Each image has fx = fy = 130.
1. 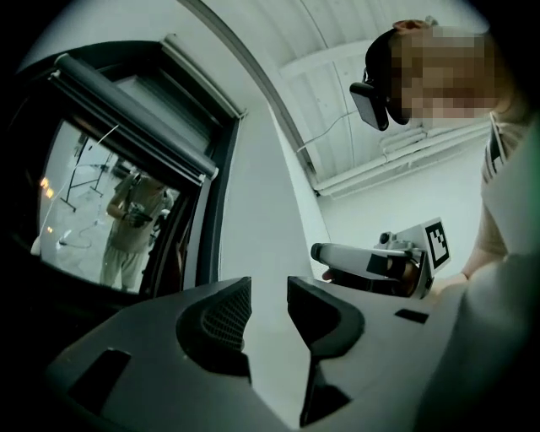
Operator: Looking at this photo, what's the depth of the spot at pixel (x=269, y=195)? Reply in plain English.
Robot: From the viewpoint of this photo, the spot at pixel (x=269, y=195) is 31.6 centimetres away.
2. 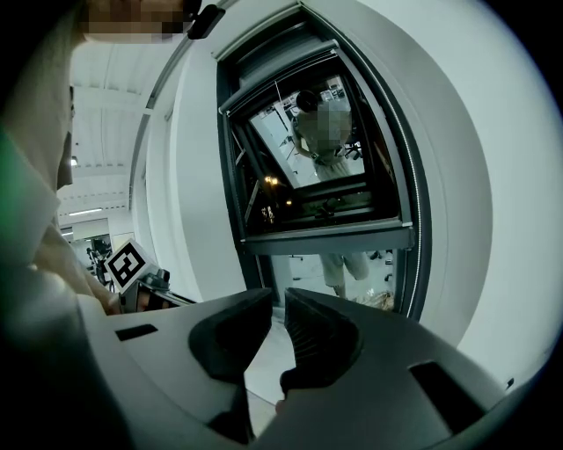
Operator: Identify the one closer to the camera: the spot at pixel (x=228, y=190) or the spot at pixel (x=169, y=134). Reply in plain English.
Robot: In the comparison between the spot at pixel (x=228, y=190) and the spot at pixel (x=169, y=134), the closer to the camera is the spot at pixel (x=228, y=190).
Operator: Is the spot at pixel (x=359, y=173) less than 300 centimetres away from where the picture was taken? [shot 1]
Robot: Yep
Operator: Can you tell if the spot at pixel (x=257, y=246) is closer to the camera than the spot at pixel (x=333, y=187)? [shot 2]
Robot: Yep
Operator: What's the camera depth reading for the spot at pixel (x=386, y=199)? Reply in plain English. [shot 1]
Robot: The spot at pixel (x=386, y=199) is at a depth of 142.4 centimetres.
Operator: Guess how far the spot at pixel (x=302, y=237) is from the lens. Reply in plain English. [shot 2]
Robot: The camera is separated from the spot at pixel (x=302, y=237) by 52.6 centimetres.
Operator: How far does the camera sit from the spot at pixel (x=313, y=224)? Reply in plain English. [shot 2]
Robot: From the lens, the spot at pixel (x=313, y=224) is about 82.1 centimetres away.
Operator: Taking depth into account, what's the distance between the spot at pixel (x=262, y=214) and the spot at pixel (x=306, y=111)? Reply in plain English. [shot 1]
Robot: The actual distance between the spot at pixel (x=262, y=214) and the spot at pixel (x=306, y=111) is close to 136.2 centimetres.
